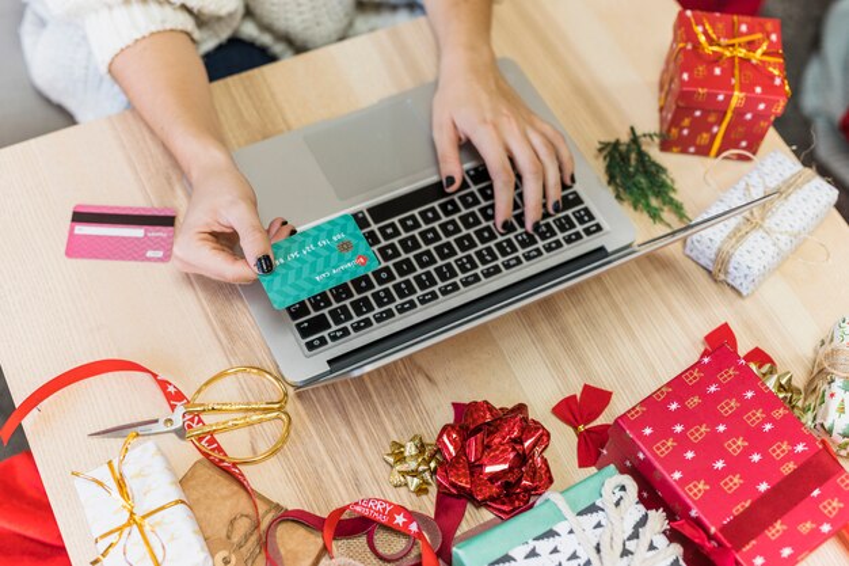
(1) How wide does the scissors measure (cm)?
Solution: 6.6 centimeters
(2) Looking at the red gift box with gold ribbon near (722, 83), how wide is it (cm)?
Solution: 11.3 centimeters
(3) The scissors — real length (cm)?
Solution: 15.7 centimeters
(4) So how long's the laptop keyboard (cm)?
Solution: 26.2 centimeters
(5) Range to the scissors (cm)?
Solution: 101.7 centimeters
(6) length the white polka dot gift box near (762, 224) please
Answer in cm.
Solution: 12.5 centimeters
